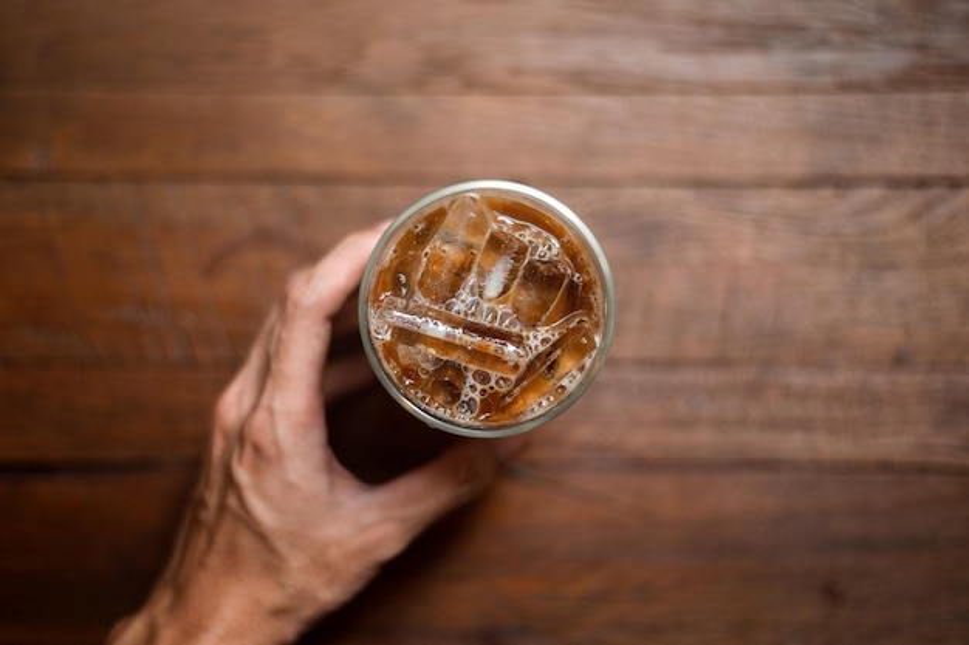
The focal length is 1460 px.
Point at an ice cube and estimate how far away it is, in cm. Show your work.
Position in the image: (454, 336)
Edges: (376, 311), (523, 359)
Span in the image = sqrt((523 - 376)**2 + (359 - 311)**2) = 155 px
True span ~ 4.8 cm
Depth = focal length * true span / span in the image = 1460 * 4.8 / 155 = 45.2 cm
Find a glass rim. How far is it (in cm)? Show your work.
Position in the image: (606, 313)
Edges: (407, 409), (571, 211)
Span in the image = sqrt((571 - 407)**2 + (409 - 211)**2) = 257 px
True span ~ 8.0 cm
Depth = focal length * true span / span in the image = 1460 * 8.0 / 257 = 45.4 cm
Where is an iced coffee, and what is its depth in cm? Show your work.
Position in the image: (488, 308)
Edges: (404, 404), (568, 212)
Span in the image = sqrt((568 - 404)**2 + (404 - 212)**2) = 253 px
True span ~ 7.9 cm
Depth = focal length * true span / span in the image = 1460 * 7.9 / 253 = 45.6 cm
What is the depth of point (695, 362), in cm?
56.5
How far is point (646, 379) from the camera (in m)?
0.564
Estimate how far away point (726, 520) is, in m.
0.568
